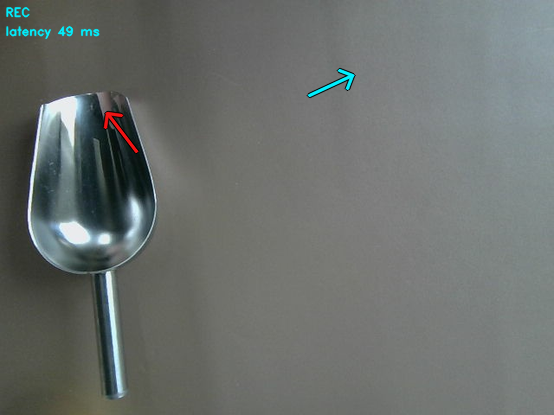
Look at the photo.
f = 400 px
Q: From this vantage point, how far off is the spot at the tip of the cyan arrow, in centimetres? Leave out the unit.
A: 34.0
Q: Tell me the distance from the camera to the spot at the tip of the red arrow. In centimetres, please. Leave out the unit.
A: 32.5
